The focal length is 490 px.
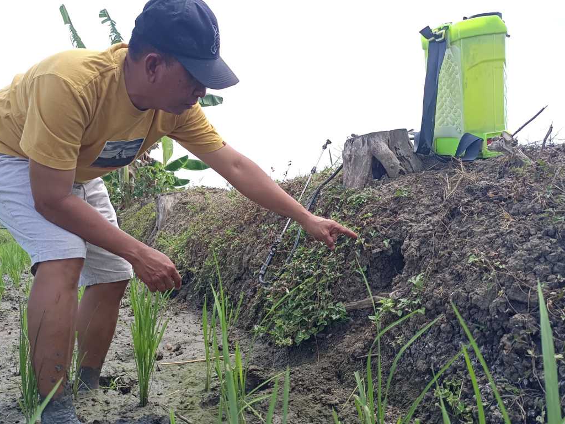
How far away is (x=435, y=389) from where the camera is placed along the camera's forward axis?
61.6 inches

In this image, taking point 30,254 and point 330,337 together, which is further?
point 330,337

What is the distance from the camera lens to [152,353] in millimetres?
1814

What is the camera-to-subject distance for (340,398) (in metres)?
1.80

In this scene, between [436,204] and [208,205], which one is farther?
[208,205]

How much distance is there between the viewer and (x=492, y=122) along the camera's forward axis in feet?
8.82

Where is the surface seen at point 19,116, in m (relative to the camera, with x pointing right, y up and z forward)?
(-0.93, 0.34, 1.69)

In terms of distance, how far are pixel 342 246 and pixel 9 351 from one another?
1774mm

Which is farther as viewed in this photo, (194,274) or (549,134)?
(194,274)

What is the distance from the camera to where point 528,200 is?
2.00m

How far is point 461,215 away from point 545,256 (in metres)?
0.45

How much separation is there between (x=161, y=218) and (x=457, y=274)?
4.28 m

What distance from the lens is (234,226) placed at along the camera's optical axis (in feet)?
11.6

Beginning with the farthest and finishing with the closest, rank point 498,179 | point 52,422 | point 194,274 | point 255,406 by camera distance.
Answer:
point 194,274 → point 498,179 → point 255,406 → point 52,422

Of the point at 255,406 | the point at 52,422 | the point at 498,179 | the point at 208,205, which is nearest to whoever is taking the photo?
the point at 52,422

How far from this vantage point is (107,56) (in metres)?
1.65

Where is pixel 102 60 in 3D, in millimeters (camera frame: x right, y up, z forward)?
(-607, 511, 1623)

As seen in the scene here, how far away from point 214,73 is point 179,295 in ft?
7.98

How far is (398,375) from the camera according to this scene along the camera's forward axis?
179cm

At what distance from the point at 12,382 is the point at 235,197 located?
2384 mm

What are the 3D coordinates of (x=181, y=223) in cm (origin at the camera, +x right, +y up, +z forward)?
(-103, -12, 490)

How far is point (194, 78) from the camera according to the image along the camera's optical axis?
1.53 m

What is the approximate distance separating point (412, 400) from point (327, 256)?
34.2 inches
